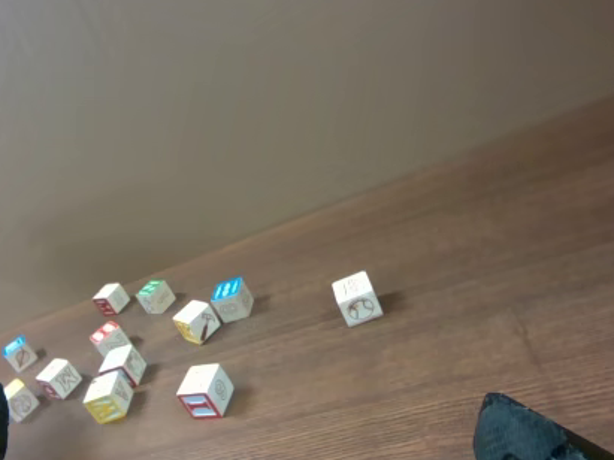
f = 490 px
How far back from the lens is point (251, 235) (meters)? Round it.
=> The depth is 0.65 m.
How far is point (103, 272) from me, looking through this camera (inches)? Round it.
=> 27 in from the camera.
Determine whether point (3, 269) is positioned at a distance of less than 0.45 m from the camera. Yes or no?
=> no
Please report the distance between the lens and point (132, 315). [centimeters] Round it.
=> Approximately 58 cm.
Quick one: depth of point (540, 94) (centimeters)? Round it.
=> Depth: 58 cm.
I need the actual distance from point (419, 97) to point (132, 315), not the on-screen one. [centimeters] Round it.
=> roughly 43 cm
